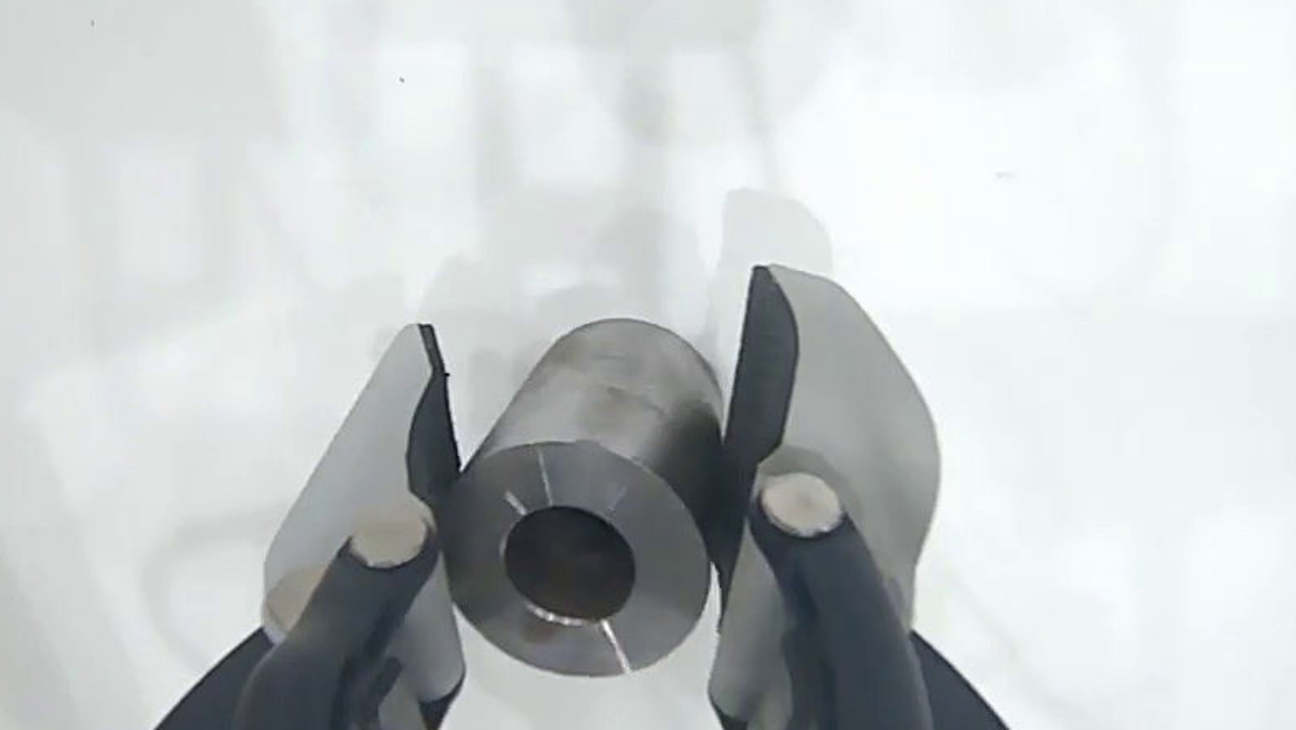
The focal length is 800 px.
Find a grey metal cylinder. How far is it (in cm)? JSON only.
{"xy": [580, 512], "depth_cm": 10.0}
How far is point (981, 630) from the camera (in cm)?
16.0
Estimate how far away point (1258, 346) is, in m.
0.134
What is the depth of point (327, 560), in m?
0.091
